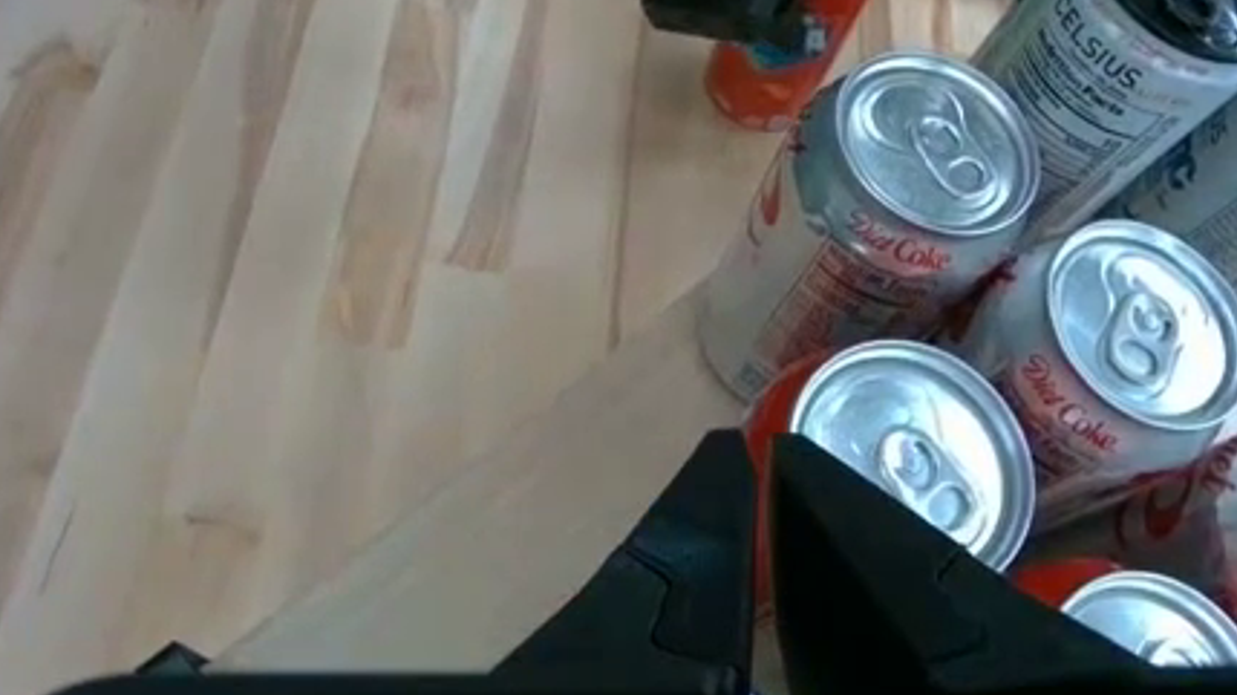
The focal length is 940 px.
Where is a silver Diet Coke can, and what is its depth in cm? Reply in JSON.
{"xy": [1108, 344], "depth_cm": 21.3}
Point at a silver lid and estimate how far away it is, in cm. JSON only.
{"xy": [903, 413], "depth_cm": 19.4}
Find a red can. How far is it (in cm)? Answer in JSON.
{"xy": [762, 79], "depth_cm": 50.6}
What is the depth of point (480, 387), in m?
0.45
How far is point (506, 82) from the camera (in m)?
0.53
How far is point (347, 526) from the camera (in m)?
0.41
